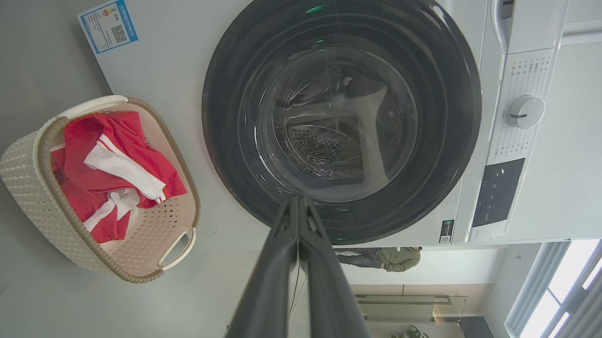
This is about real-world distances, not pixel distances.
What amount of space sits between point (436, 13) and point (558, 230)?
0.478 meters

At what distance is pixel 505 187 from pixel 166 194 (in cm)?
54.7

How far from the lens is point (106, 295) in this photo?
1.380 ft

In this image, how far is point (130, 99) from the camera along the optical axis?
0.309 metres

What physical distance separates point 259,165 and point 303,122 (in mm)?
106

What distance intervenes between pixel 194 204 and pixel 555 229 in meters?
0.681

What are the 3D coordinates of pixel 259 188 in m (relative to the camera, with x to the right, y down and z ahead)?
(-0.073, 0.039, 0.408)

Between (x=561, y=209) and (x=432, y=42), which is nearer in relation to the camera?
(x=432, y=42)

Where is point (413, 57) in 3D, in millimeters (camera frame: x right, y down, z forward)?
(142, -139, 291)

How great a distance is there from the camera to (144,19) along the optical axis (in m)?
0.289

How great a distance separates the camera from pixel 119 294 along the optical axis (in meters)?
0.448

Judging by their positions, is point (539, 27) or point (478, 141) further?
point (478, 141)

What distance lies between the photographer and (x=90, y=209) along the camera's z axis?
11.98 inches

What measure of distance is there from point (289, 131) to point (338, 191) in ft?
0.442

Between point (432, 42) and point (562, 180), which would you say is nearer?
point (432, 42)

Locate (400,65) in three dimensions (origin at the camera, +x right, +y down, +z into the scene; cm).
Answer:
(13.1, -13.5, 30.6)

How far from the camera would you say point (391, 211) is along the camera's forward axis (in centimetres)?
37.2

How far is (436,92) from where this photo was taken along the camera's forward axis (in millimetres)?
302

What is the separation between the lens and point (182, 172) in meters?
0.390

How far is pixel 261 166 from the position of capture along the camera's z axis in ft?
1.325

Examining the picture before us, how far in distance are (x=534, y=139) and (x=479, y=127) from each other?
0.328 feet
